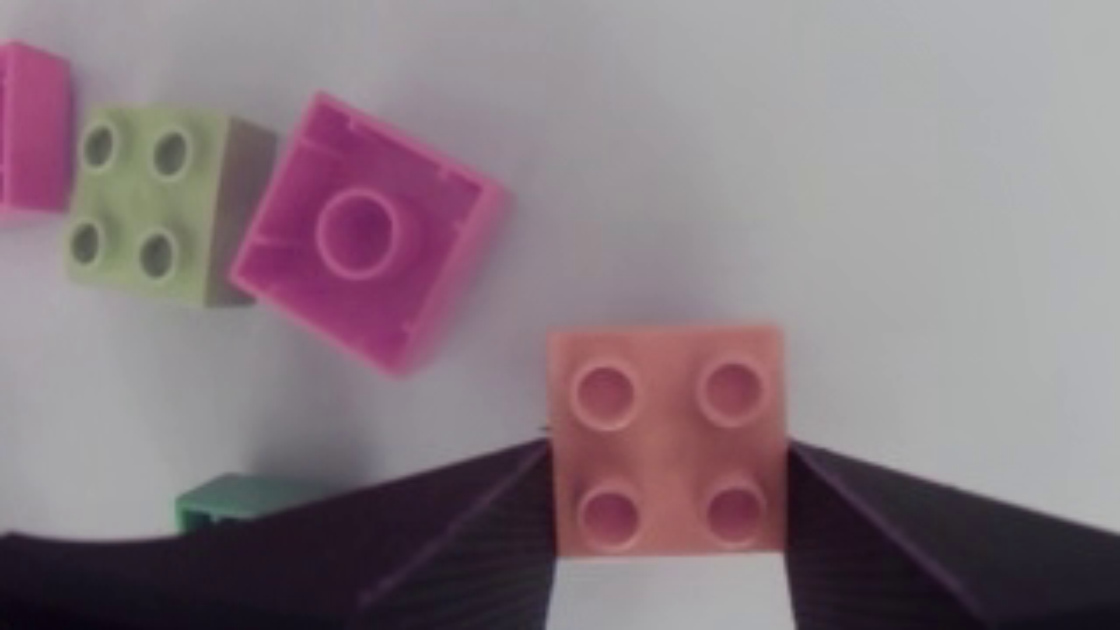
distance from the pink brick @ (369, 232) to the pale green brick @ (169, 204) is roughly 35 mm
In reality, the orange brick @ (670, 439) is 30 mm wide.
